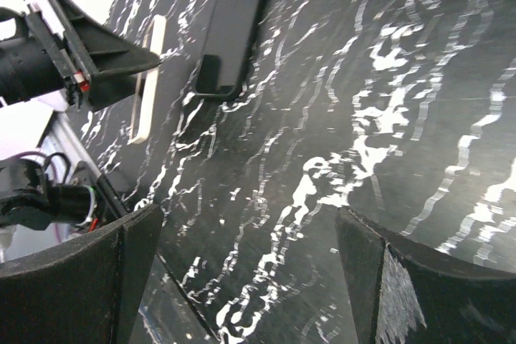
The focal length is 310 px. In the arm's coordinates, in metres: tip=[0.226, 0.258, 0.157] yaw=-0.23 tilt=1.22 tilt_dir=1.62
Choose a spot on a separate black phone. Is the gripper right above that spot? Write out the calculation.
Separate black phone: at (236, 16)
Where the gripper would land: (352, 230)
Error right in the image ≈ -0.114 m
Error up in the image ≈ 0.259 m
Image right, in the arm's axes = (cos(yaw), sin(yaw)) = (cos(-0.23), sin(-0.23)) = (0.974, -0.228)
Image up, in the arm's axes = (-sin(yaw), cos(yaw)) = (0.228, 0.974)
Move = error right * image right + error up * image up = -0.114 * (0.974, -0.228) + 0.259 * (0.228, 0.974) = (-0.052, 0.278) m
Goal = tip + move = (0.226, 0.258) + (-0.052, 0.278) = (0.174, 0.536) m
Distance to move = sqrt((-0.052)^2 + 0.278^2) = 0.283 m
Lined up (within 0.02 m)? 0.283 >= 0.02, so no
